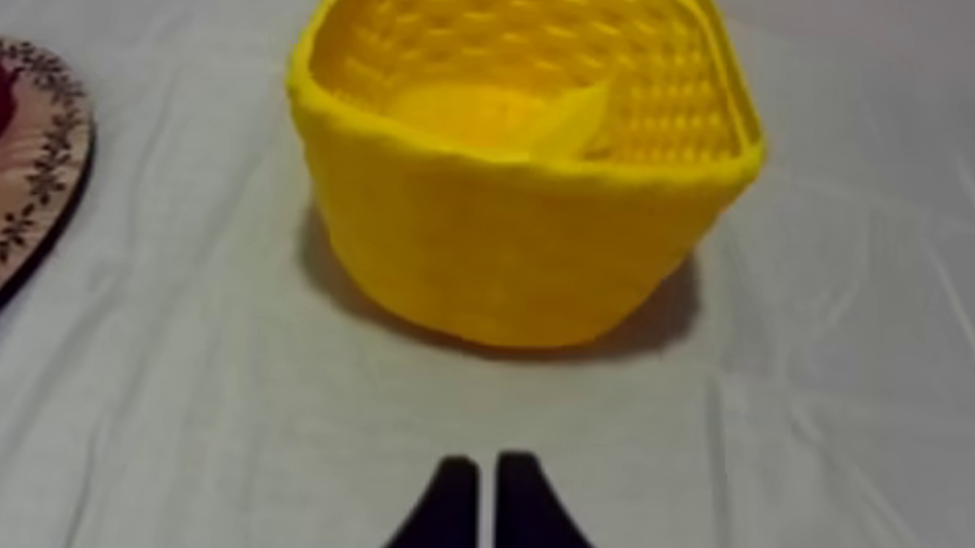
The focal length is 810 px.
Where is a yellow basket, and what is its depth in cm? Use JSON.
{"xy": [507, 232], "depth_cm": 27.1}
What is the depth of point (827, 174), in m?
0.48
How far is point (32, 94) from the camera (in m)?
0.38
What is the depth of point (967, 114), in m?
0.59
